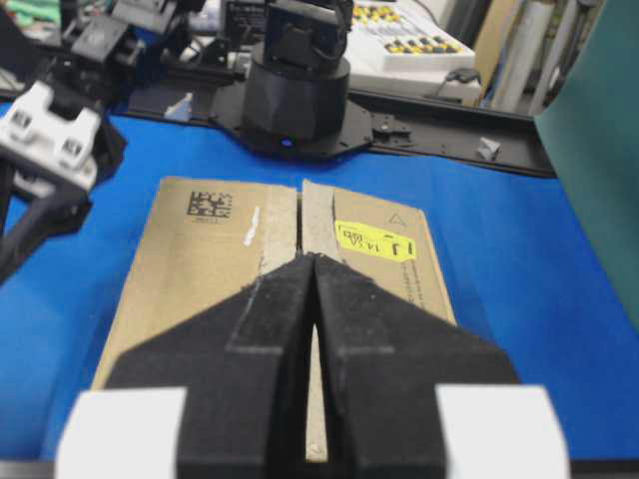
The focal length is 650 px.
distance camera the spot at pixel (603, 204)
0.718m

distance camera the spot at pixel (247, 251)
0.430m

distance camera the spot at pixel (632, 276)
0.634m

distance camera the spot at pixel (67, 393)
0.443m

distance camera the spot at pixel (522, 361)
0.546m

distance camera the spot at pixel (405, 27)
1.338m

